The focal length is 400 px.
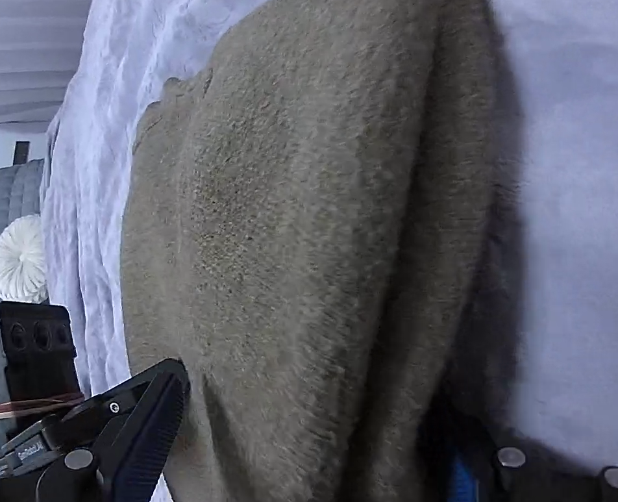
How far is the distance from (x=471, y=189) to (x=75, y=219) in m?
1.212

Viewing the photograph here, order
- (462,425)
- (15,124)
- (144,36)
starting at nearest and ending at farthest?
(462,425), (144,36), (15,124)

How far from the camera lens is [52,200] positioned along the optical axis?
3.947ft

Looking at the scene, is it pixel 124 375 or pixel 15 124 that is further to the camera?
pixel 15 124

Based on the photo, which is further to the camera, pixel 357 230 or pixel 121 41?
pixel 121 41

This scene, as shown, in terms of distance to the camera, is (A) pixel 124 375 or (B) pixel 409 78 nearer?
(B) pixel 409 78

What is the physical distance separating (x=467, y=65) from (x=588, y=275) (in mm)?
49

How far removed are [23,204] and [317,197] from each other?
184.5 centimetres

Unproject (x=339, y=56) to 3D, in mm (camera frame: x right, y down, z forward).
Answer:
(7, -42, 79)

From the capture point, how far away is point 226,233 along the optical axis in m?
0.107

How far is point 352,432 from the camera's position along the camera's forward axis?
8.2cm

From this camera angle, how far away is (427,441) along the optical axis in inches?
3.59

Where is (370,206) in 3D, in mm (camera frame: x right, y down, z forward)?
(11, -8, 73)

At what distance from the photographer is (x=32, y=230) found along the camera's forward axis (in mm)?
1268

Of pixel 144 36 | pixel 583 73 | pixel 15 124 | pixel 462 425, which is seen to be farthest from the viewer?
pixel 15 124

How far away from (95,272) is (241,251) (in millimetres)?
763

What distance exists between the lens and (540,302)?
74 mm

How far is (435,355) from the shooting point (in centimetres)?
7.8

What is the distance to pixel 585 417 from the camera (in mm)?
62

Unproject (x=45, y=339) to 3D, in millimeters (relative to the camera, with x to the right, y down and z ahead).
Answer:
(-180, 58, 227)

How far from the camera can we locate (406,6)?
70 mm

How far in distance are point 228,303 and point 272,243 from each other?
0.084 feet

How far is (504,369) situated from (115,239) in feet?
1.658
